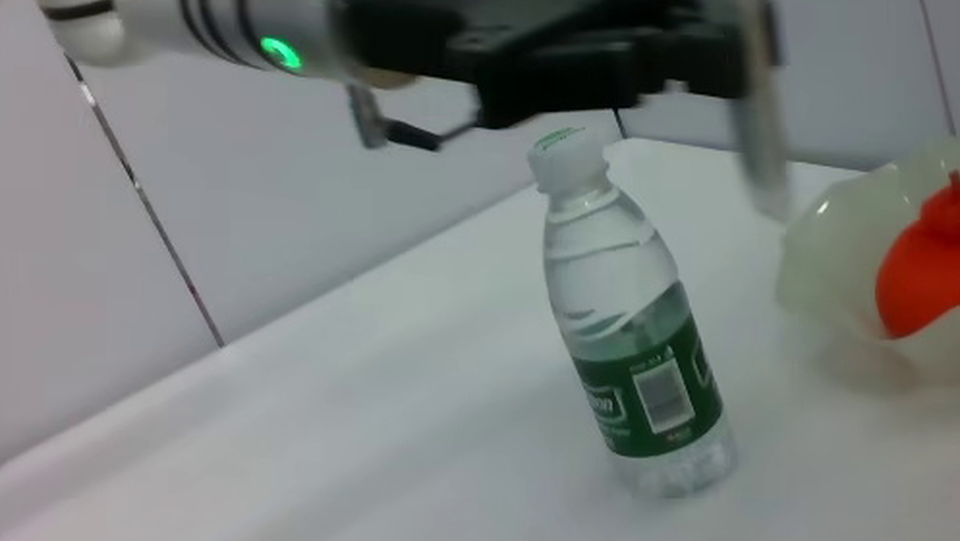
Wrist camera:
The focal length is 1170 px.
> what length is the bottle at pixel x=621, y=302
[cm] Answer in JSON.
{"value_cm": 17.9}
> How broad is the bottle at pixel x=621, y=302? [cm] Answer in JSON.
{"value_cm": 5.8}
> What depth does the camera see the bottle at pixel x=621, y=302 at? [cm] Answer in JSON.
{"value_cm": 50.9}
